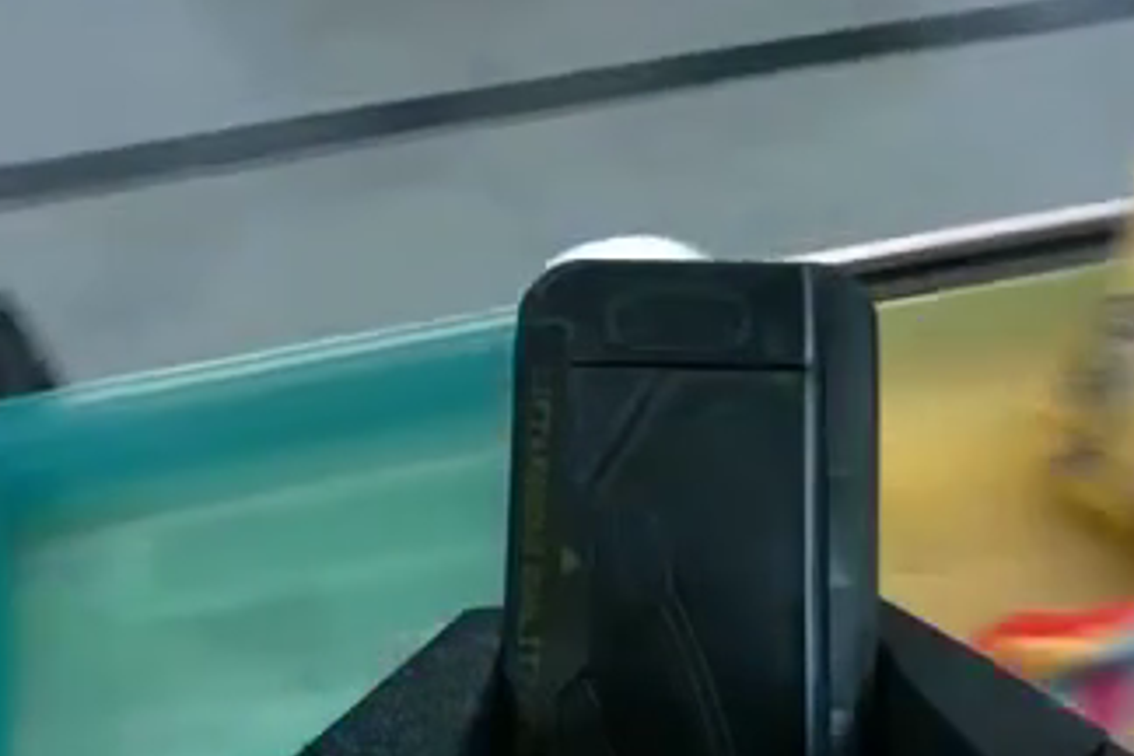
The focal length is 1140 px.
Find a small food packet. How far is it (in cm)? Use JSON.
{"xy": [691, 652], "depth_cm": 8.7}
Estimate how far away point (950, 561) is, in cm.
36.5
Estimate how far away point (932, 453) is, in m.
0.387
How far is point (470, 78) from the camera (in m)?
1.746
